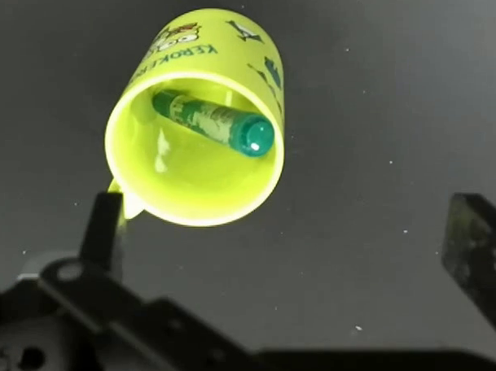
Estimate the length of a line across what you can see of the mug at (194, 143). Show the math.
Actual size ≈ 12.2 cm
Edge pixels: (194, 10), (194, 226)
Apparent size = 226 - 10 = 216 px
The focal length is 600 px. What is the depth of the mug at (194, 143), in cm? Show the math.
Depth = focal length · actual size / apparent size = 600 · 12.2 / 216 = 33.9 cm
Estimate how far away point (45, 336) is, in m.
0.11
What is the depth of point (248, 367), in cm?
8.3
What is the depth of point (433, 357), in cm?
9.5
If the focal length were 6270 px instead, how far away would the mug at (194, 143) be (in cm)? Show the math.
Depth = focal length · actual size / apparent size = 6270 · 12.2 / 216 = 354.1 cm
